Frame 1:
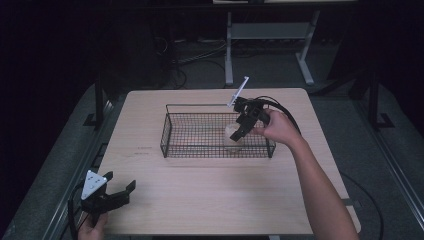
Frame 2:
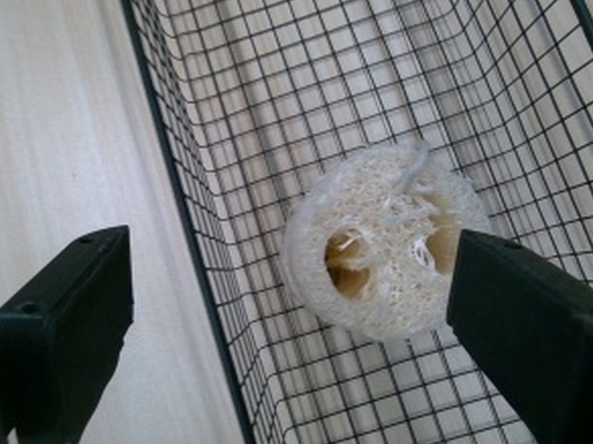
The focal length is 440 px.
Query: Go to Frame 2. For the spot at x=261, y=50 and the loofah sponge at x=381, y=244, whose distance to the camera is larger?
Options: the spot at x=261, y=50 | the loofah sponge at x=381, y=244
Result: the spot at x=261, y=50
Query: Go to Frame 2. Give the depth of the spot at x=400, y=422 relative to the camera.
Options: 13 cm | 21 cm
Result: 21 cm
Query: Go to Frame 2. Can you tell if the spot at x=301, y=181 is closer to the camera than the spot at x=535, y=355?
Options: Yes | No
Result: No
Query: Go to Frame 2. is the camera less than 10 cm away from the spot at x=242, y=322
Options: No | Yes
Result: No
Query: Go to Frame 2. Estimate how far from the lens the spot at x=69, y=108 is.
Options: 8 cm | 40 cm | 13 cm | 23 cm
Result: 23 cm
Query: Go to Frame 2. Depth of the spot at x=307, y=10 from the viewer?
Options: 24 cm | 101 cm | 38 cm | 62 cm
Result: 24 cm
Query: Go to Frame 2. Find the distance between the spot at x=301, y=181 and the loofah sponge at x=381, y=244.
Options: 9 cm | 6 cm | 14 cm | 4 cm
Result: 9 cm
